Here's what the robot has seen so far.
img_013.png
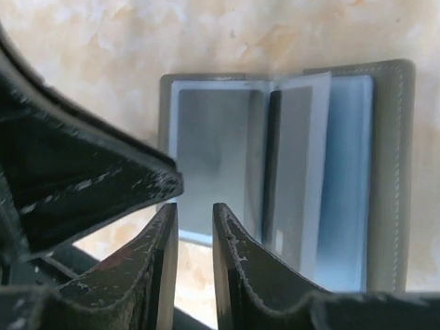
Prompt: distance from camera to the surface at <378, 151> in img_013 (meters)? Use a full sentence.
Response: The surface at <378, 151> in img_013 is at a depth of 0.157 m.

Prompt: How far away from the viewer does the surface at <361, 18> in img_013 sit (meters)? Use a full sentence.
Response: The surface at <361, 18> in img_013 lies at roughly 0.196 m from the camera.

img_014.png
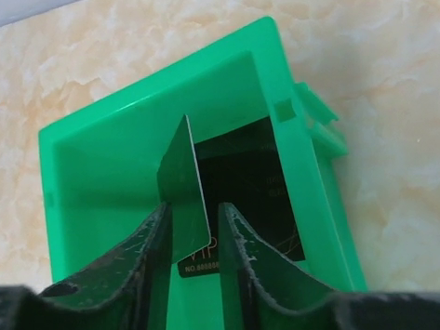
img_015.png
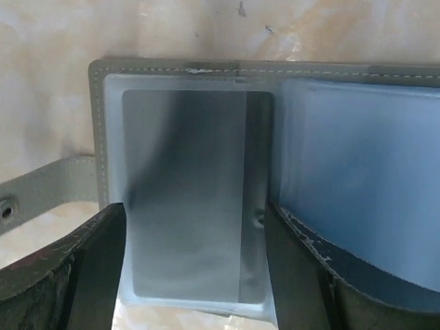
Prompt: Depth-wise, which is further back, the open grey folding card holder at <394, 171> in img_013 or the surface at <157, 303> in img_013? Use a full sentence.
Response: Of the open grey folding card holder at <394, 171> in img_013 and the surface at <157, 303> in img_013, the one with the larger depth is the open grey folding card holder at <394, 171> in img_013.

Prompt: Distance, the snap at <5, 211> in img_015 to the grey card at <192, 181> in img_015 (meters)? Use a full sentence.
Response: Measured in 3D, the distance from the snap at <5, 211> in img_015 to the grey card at <192, 181> in img_015 is 0.070 m.

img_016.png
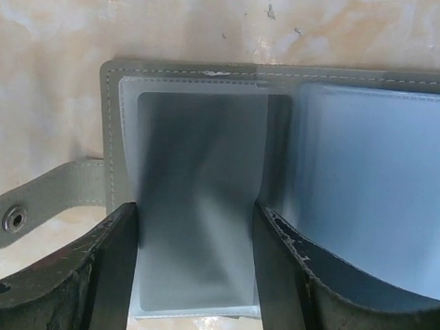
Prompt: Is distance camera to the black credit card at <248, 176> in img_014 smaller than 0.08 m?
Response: No

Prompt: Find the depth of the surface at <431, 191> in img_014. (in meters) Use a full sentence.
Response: The surface at <431, 191> in img_014 is at a depth of 0.177 m.

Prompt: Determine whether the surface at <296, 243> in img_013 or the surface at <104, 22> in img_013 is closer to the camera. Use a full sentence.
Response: The nearer to the camera, of the surface at <296, 243> in img_013 and the surface at <104, 22> in img_013, is the surface at <296, 243> in img_013.

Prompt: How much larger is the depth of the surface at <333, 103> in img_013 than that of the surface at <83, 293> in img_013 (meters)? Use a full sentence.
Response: With the surface at <83, 293> in img_013 set to zero depth, the surface at <333, 103> in img_013 sits at 0.086 m.

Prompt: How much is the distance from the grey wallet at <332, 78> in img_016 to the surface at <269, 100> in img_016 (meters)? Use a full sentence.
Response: As the crow flies, the grey wallet at <332, 78> in img_016 to the surface at <269, 100> in img_016 is 0.023 m.

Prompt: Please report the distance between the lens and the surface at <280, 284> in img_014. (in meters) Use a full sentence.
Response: The estimated depth of the surface at <280, 284> in img_014 from the camera is 0.077 m.

